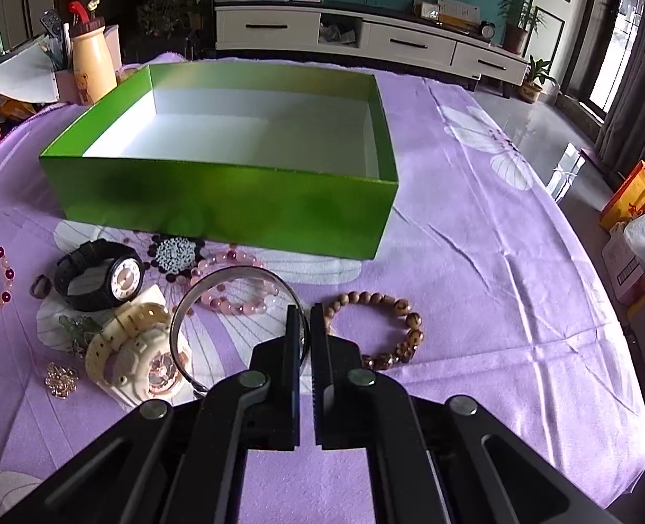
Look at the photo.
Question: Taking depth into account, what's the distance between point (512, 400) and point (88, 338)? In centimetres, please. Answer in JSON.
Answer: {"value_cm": 28.2}

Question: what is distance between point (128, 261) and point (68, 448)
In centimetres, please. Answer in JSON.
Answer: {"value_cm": 13.4}

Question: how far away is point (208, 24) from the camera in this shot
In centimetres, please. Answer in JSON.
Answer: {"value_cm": 149.6}

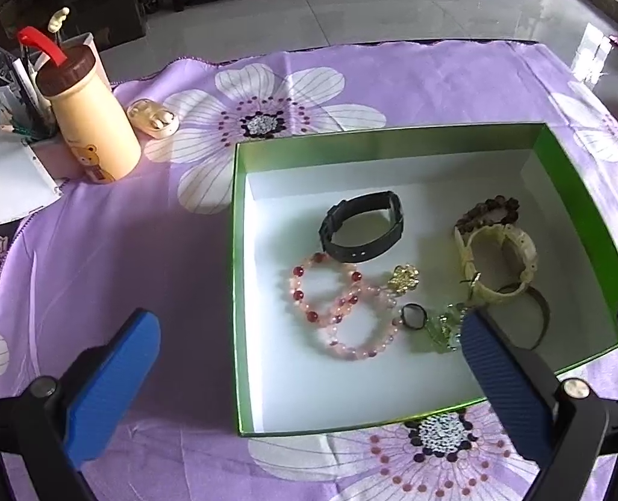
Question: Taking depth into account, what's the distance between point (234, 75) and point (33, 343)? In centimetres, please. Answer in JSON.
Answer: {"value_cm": 39.7}

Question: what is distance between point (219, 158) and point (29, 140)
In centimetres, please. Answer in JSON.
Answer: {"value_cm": 22.1}

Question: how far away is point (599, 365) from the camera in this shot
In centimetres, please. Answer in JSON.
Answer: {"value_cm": 23.9}

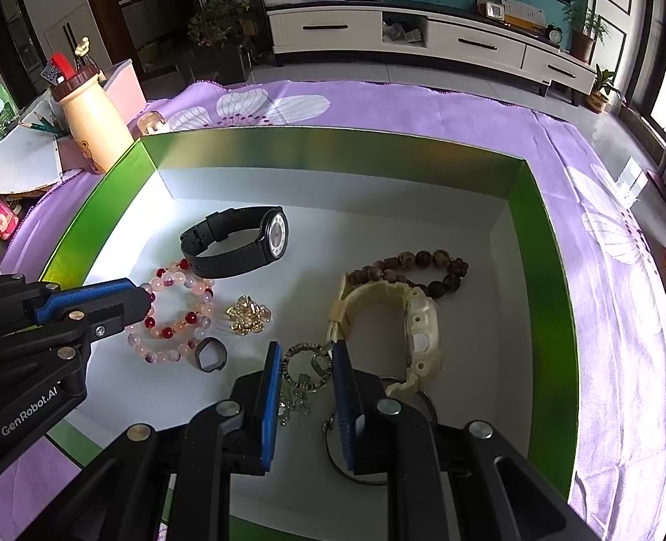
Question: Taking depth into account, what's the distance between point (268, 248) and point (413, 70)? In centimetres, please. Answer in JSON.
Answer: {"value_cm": 173.2}

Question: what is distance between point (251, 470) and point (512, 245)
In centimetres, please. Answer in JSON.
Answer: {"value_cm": 18.4}

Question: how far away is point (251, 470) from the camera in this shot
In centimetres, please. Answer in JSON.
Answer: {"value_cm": 6.3}

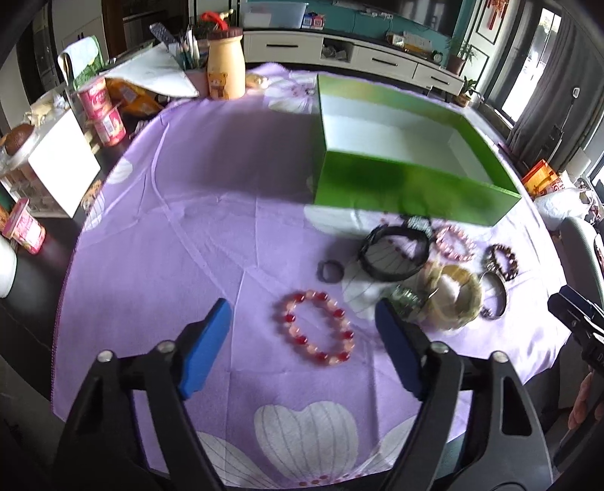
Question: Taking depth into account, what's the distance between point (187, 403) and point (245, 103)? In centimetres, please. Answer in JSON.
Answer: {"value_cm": 43.1}

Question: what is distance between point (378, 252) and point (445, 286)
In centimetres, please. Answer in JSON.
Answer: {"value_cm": 8.7}

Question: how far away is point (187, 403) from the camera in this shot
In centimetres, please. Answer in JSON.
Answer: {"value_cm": 13.1}

